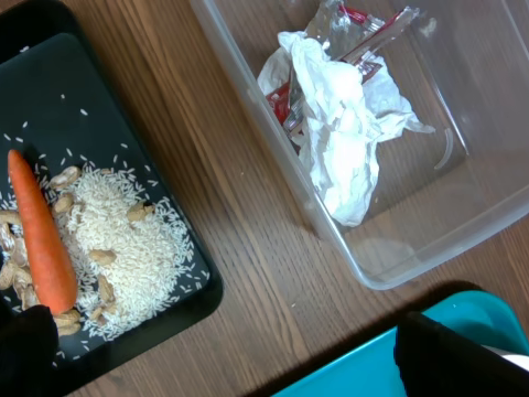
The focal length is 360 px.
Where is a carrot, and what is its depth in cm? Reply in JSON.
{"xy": [47, 257], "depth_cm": 28.1}
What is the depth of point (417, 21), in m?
0.309
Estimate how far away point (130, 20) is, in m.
0.299
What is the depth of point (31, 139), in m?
0.297
